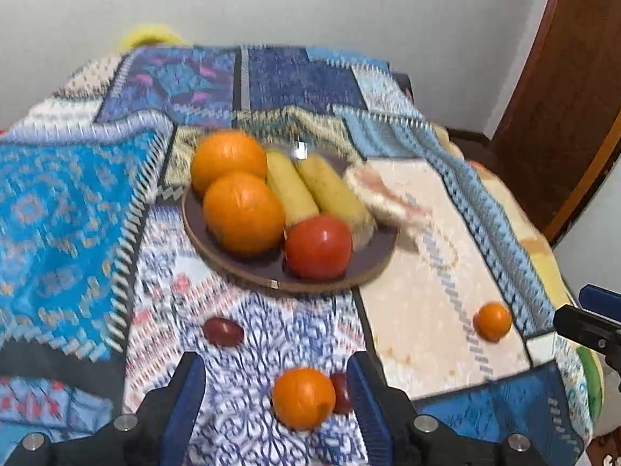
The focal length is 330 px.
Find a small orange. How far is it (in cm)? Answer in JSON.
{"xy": [302, 398], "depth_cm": 17.0}
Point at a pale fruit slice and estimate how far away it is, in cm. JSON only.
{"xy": [376, 190], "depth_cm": 29.0}
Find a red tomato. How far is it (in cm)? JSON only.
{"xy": [318, 246], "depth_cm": 22.1}
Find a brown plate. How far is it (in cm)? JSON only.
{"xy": [254, 272], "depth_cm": 23.9}
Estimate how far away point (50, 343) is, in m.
0.182
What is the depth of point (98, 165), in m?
0.301
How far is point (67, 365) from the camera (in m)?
0.177
